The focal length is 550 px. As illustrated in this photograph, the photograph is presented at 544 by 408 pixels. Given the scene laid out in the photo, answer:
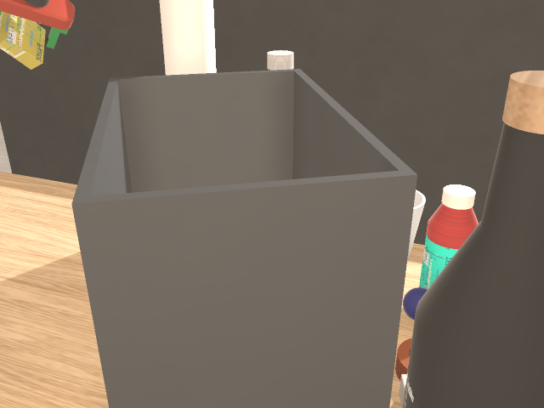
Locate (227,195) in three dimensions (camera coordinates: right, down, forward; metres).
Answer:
(-0.025, -0.005, 0.314)

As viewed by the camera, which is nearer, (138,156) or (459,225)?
(459,225)

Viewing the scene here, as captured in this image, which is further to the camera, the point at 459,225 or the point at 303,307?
the point at 459,225

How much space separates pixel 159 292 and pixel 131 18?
878 millimetres

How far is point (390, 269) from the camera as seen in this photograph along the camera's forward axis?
35.9cm

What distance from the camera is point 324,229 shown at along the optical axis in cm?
33.6

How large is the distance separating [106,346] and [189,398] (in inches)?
2.79

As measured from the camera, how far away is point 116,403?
36.3cm

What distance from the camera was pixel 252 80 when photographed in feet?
1.916

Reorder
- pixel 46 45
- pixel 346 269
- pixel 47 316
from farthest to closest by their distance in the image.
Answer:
pixel 46 45
pixel 47 316
pixel 346 269

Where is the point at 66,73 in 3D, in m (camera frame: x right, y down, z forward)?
(-0.443, -0.282, 1.190)

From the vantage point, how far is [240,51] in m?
1.023

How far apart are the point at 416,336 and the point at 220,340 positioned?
143 mm

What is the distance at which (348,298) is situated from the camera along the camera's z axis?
1.191 ft

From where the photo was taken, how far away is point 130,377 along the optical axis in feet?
1.170

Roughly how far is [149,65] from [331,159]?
0.734 meters

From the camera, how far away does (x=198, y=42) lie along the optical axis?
1.950ft

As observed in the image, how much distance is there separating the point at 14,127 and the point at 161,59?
18.12 inches

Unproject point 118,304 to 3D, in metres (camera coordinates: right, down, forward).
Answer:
(-0.092, 0.061, 0.331)

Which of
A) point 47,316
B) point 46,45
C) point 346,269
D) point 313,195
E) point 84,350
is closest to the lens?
point 313,195

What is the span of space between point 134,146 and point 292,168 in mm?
179

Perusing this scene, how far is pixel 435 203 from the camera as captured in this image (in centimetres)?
100.9
